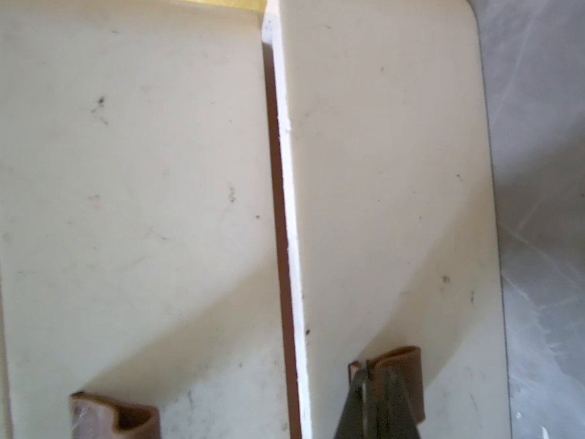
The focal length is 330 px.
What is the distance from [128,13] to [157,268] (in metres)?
0.081

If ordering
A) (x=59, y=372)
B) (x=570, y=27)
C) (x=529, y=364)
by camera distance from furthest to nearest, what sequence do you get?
1. (x=59, y=372)
2. (x=529, y=364)
3. (x=570, y=27)

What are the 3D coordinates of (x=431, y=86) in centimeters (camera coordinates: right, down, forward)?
(4.6, -4.2, 10.1)

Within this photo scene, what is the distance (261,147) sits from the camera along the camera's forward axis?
0.130m

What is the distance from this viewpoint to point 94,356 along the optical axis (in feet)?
0.401

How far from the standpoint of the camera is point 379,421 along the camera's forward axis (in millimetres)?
75

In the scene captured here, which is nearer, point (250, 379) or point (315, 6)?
point (315, 6)

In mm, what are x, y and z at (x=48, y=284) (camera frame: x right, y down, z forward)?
(-70, 17, 120)

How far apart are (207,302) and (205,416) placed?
3.6 cm

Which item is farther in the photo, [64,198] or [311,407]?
[64,198]

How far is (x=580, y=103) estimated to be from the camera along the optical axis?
7.5 cm

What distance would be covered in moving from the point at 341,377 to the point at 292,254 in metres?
0.035

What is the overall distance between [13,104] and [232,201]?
6.6 centimetres

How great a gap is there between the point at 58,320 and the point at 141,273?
0.079 ft

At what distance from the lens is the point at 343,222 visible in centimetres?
9.6

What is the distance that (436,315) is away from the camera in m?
0.101

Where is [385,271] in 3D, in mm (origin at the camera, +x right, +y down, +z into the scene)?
(29, 15, 98)

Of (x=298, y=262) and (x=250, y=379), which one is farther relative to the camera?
(x=250, y=379)

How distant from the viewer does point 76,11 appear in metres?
0.121

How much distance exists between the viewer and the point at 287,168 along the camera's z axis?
3.87 inches

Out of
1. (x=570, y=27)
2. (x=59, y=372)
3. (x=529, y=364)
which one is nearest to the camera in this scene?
(x=570, y=27)

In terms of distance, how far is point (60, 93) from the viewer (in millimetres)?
119
